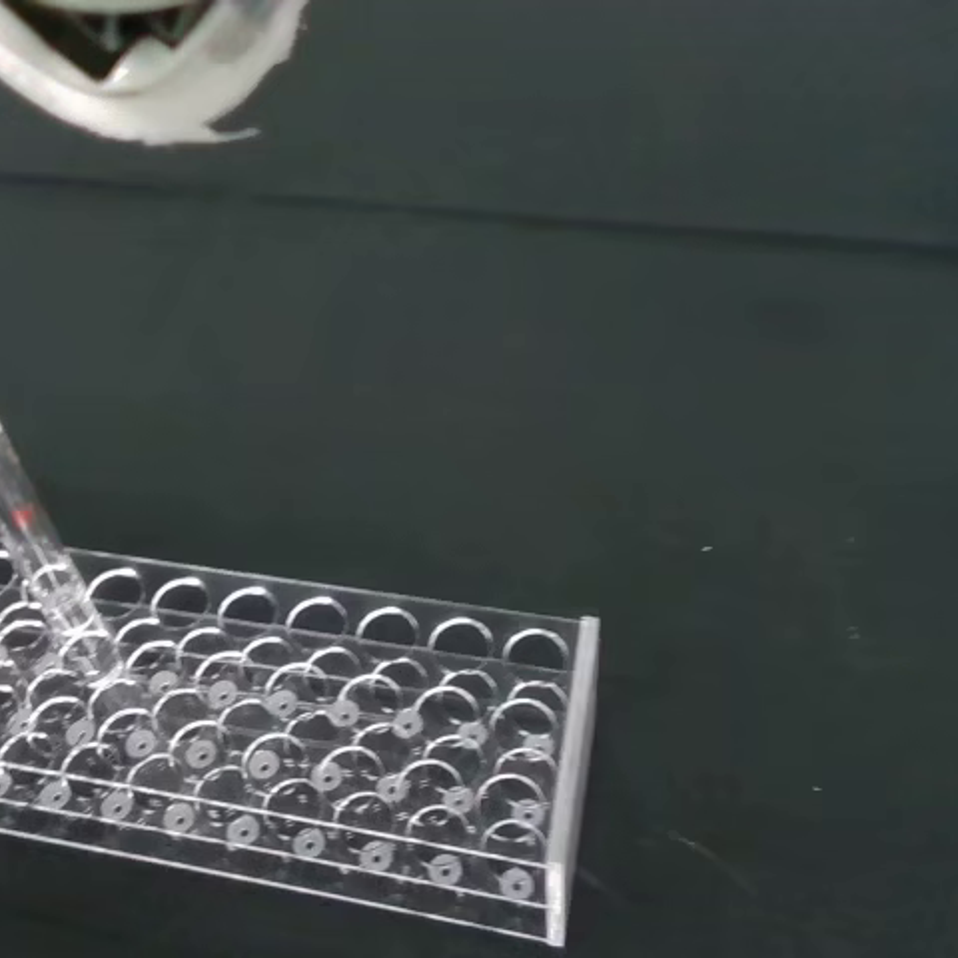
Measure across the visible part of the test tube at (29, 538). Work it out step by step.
Actual size ≈ 1.5 cm
Endpoints: (8, 550), (52, 527)
Size in the image = sqrt((52 - 8)^2 + (550 - 527)^2) = 50 px
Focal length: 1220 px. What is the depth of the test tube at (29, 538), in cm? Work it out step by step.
Distance = focal length * actual size / size in the image = 1220 * 1.5 / 50 = 36.6 cm
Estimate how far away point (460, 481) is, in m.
0.509
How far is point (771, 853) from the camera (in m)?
0.402
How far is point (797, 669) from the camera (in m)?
0.441
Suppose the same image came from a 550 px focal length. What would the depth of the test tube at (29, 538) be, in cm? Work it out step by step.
Distance = focal length * actual size / size in the image = 550 * 1.5 / 50 = 16.5 cm
